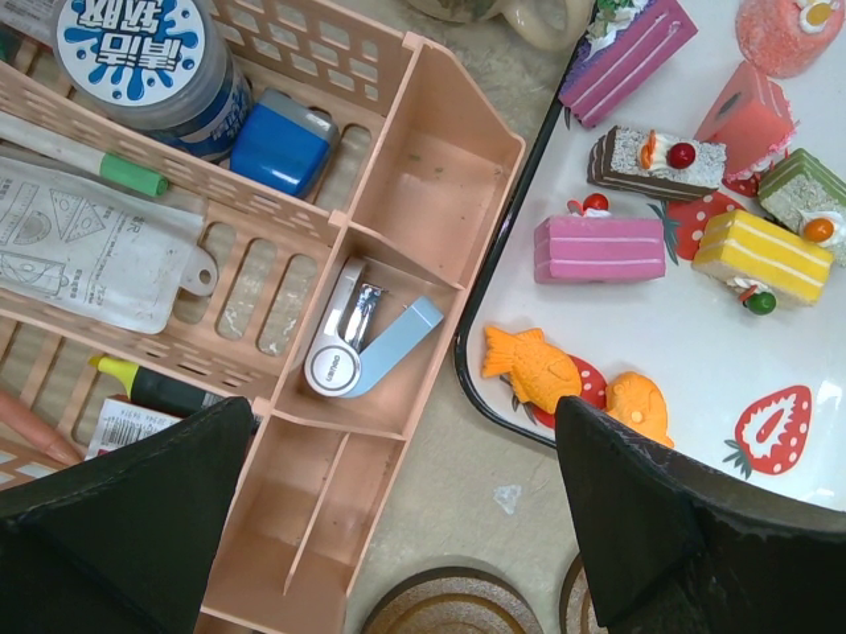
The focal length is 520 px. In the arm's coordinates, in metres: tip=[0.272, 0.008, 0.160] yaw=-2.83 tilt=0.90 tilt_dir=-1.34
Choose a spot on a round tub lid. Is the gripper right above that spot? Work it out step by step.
Round tub lid: pixel (130, 53)
Spot straight below the gripper: (389, 384)
Offset right in the picture ≈ -0.110 m
Offset up in the picture ≈ 0.139 m
Picture right, in the arm's axes = (cos(yaw), sin(yaw)) = (cos(-2.83), sin(-2.83)) = (-0.952, -0.307)
Picture up, in the arm's axes = (-sin(yaw), cos(yaw)) = (0.307, -0.952)
Move = offset right × picture right + offset up × picture up = -0.110 × (-0.952, -0.307) + 0.139 × (0.307, -0.952) = (0.147, -0.099) m
Goal = tip + move = (0.272, 0.008) + (0.147, -0.099) = (0.419, -0.091) m
Length of the move = √(0.147² + (-0.099)²) = 0.177 m
Lined up (within 0.02 m)? 0.177 ≥ 0.02, so no
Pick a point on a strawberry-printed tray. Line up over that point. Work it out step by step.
Strawberry-printed tray: pixel (754, 383)
Spot straight below the gripper: (389, 384)
Offset right in the picture ≈ 0.223 m
Offset up in the picture ≈ -0.003 m
Picture right, in the arm's axes = (cos(yaw), sin(yaw)) = (cos(-2.83), sin(-2.83)) = (-0.952, -0.307)
Picture up, in the arm's axes = (-sin(yaw), cos(yaw)) = (0.307, -0.952)
Move = offset right × picture right + offset up × picture up = 0.223 × (-0.952, -0.307) + (-0.003) × (0.307, -0.952) = (-0.213, -0.066) m
Goal = tip + move = (0.272, 0.008) + (-0.213, -0.066) = (0.059, -0.058) m
Length of the move = √((-0.213)² + (-0.066)²) = 0.223 m
Lined up to begin with (within 0.02 m)? 0.223 ≥ 0.02, so no
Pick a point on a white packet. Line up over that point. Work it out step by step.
White packet: pixel (103, 254)
Spot straight below the gripper: (389, 384)
Offset right in the picture ≈ -0.139 m
Offset up in the picture ≈ 0.064 m
Picture right, in the arm's axes = (cos(yaw), sin(yaw)) = (cos(-2.83), sin(-2.83)) = (-0.952, -0.307)
Picture up, in the arm's axes = (-sin(yaw), cos(yaw)) = (0.307, -0.952)
Move = offset right × picture right + offset up × picture up = -0.139 × (-0.952, -0.307) + 0.064 × (0.307, -0.952) = (0.152, -0.018) m
Goal = tip + move = (0.272, 0.008) + (0.152, -0.018) = (0.424, -0.010) m
Length of the move = √(0.152² + (-0.018)²) = 0.153 m
Lined up to begin with (within 0.02 m)? 0.153 ≥ 0.02, so no
